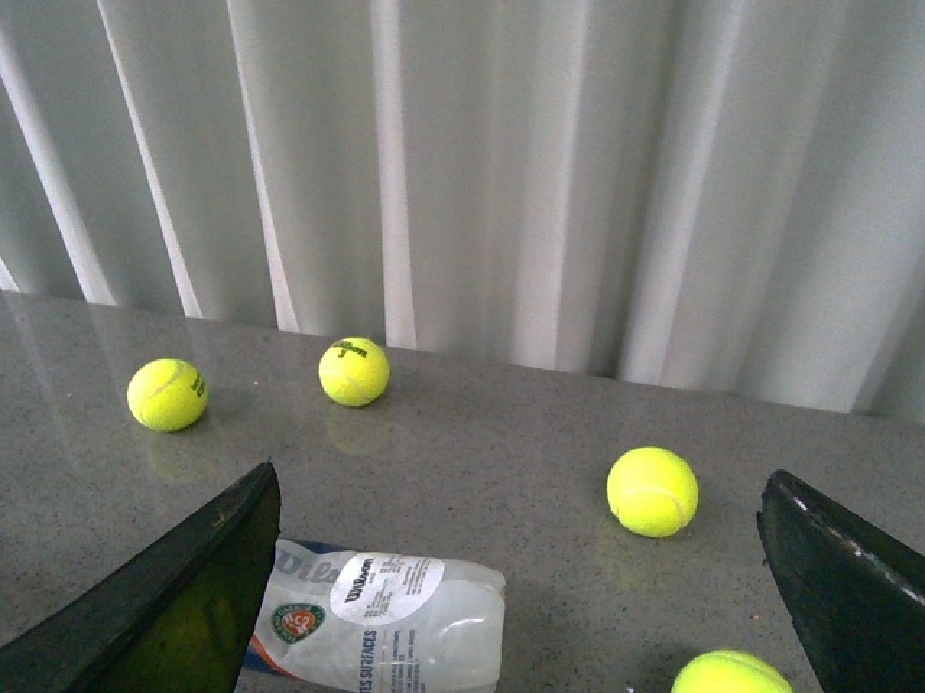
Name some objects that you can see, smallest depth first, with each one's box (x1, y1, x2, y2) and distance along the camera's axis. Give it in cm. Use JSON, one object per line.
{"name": "clear plastic tube", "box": [244, 539, 504, 693], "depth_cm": 30.2}
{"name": "yellow tennis ball", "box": [607, 448, 698, 539], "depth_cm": 42.2}
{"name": "yellow tennis ball", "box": [127, 359, 208, 432], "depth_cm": 52.3}
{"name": "yellow tennis ball", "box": [318, 338, 390, 407], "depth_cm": 55.7}

